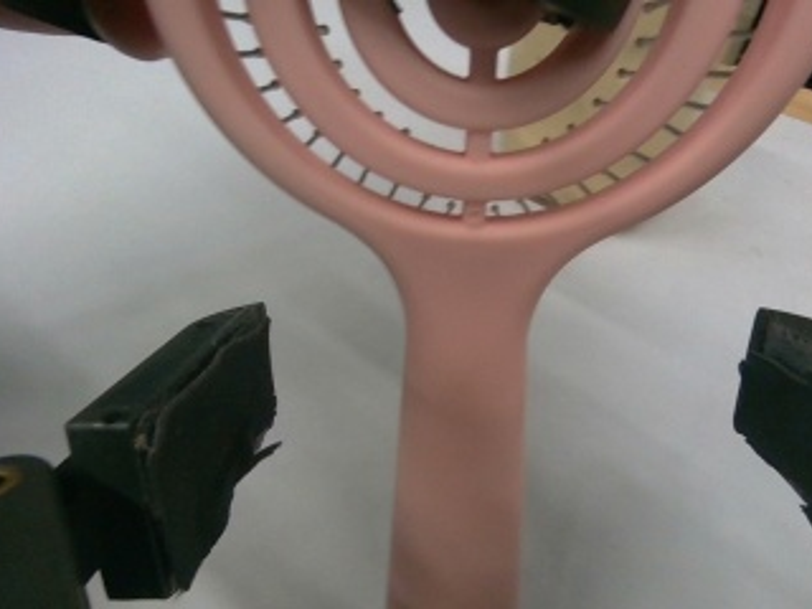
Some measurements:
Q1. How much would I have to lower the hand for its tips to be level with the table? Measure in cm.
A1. 8.6

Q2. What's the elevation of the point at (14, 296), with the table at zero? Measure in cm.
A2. 0.0

